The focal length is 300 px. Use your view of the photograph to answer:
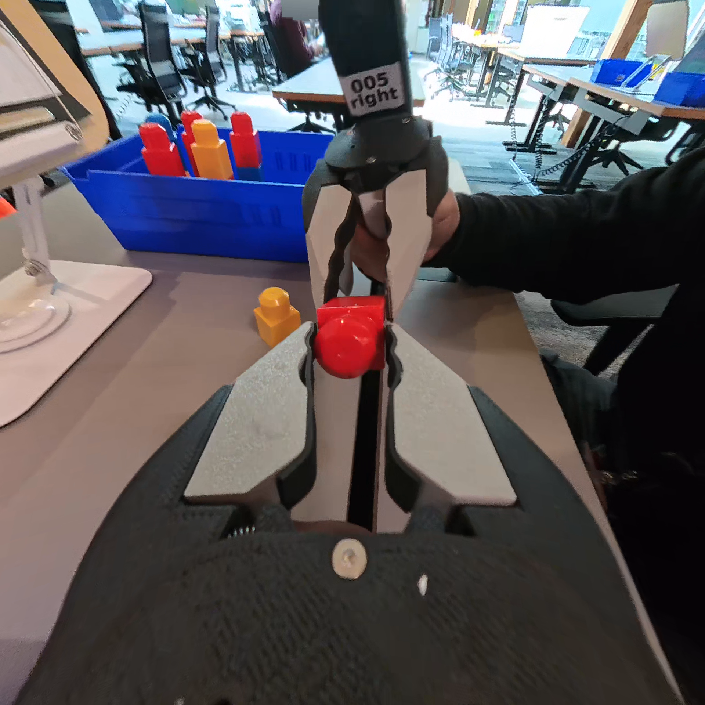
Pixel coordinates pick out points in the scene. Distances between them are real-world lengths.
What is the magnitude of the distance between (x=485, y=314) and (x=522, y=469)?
0.306 meters

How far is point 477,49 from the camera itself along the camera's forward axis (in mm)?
4530

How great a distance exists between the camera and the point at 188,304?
1.107 feet

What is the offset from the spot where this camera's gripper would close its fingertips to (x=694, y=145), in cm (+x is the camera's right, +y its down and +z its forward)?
(218.5, -130.3, 173.4)

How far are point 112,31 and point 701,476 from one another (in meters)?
6.391

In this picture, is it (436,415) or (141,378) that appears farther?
(141,378)

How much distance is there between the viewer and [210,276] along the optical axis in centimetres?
37.5

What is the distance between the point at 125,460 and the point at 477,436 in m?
0.254

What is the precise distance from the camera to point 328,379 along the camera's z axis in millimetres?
275

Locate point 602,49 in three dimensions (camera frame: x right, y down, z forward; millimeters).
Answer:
(2773, -3364, 3282)

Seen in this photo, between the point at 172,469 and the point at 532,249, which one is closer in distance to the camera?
the point at 172,469

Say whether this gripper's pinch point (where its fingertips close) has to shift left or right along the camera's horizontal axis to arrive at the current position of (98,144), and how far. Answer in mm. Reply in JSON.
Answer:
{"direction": "left", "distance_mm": 246}

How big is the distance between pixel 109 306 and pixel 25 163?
0.466 ft

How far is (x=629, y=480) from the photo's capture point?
311 millimetres

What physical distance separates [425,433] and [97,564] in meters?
0.071

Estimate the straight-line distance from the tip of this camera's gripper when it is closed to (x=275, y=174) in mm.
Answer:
462

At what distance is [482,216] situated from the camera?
322 millimetres

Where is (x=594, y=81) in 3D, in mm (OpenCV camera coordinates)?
(1587, -1775, 1939)

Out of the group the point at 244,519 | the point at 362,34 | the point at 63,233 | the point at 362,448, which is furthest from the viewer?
the point at 63,233

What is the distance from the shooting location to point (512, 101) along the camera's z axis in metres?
3.660

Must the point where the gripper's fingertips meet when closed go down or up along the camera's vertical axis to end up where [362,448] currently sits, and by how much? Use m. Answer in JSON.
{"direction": "down", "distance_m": 0.091}

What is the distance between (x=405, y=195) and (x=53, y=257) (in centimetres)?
47.8

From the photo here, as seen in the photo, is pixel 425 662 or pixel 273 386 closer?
pixel 425 662

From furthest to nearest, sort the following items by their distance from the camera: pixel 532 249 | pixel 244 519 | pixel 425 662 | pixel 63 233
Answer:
pixel 63 233
pixel 532 249
pixel 244 519
pixel 425 662

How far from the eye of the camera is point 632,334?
512 mm

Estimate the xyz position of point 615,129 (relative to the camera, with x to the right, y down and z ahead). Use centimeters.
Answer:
(156.8, -133.0, 176.0)

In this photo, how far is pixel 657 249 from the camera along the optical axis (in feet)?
1.019
